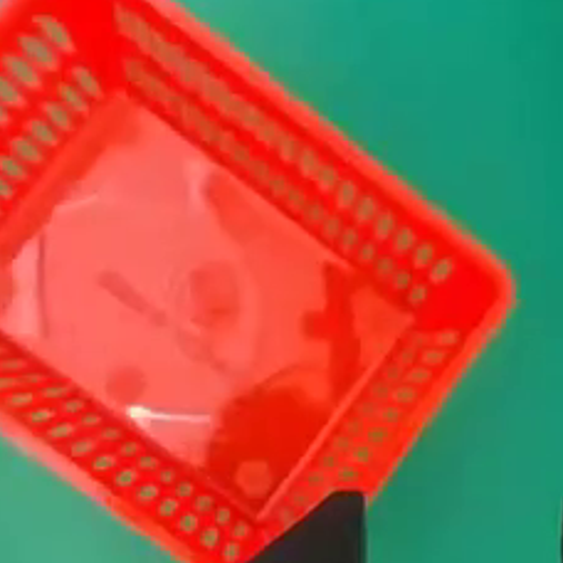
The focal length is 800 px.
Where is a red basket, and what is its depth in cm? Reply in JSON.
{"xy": [122, 248], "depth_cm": 27.3}
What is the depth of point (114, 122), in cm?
27.4
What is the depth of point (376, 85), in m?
0.294
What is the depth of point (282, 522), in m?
0.269
